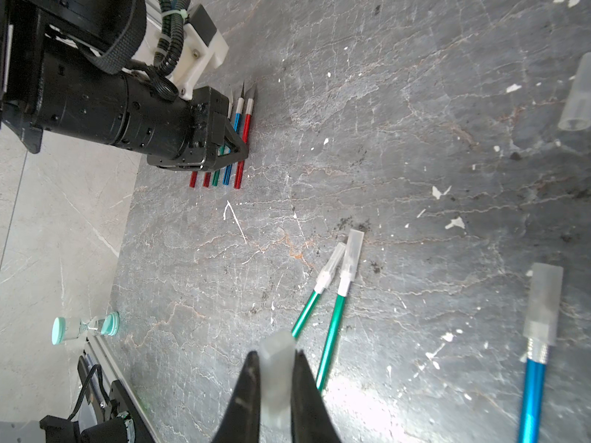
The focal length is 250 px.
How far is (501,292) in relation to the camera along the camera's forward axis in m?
0.164

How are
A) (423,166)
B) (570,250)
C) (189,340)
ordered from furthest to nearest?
(189,340) → (423,166) → (570,250)

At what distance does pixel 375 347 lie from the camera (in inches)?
7.87

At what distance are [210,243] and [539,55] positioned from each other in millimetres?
350

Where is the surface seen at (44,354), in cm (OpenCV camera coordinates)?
(-56.3, 27.9, 51.6)

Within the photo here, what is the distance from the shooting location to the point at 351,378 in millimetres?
206

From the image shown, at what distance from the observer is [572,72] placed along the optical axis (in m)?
0.162

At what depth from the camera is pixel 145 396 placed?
1.257ft

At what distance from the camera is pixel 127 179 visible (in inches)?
23.45

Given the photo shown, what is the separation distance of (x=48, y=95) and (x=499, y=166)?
291mm

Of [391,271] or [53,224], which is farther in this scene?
[53,224]

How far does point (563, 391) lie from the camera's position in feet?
0.472

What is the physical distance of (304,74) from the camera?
28.5 centimetres

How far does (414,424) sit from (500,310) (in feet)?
0.304

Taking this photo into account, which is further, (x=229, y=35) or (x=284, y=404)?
(x=229, y=35)

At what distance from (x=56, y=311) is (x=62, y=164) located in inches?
12.13

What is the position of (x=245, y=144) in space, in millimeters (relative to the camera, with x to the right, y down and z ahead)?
(-65, -91, 313)

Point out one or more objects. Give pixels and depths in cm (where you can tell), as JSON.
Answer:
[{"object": "blue knife", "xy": [531, 384], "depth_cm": 14.5}, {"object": "pulled-off cap", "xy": [274, 345], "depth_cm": 7.7}, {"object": "loose caps", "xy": [586, 89]}]
